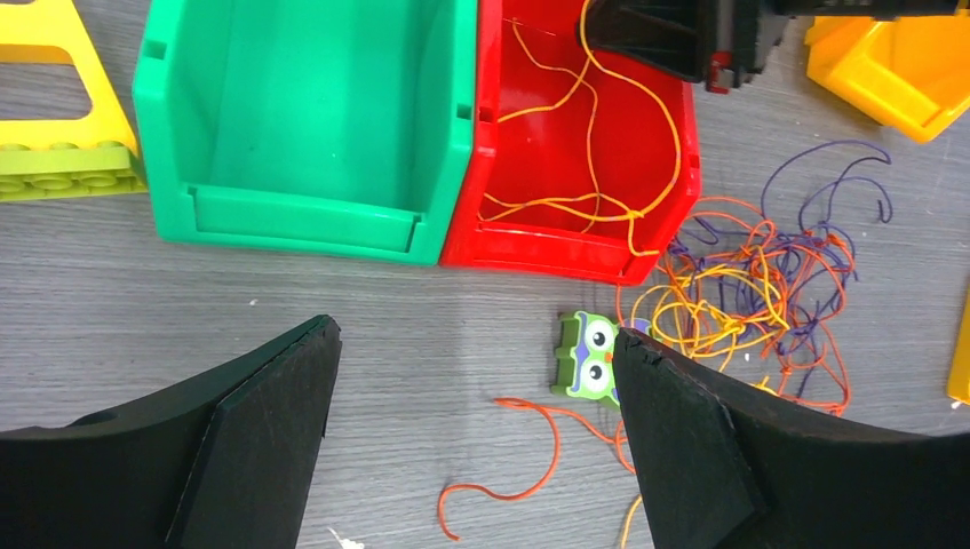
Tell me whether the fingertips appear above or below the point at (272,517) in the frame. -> Above
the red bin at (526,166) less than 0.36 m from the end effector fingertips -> Yes
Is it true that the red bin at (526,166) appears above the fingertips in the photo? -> Yes
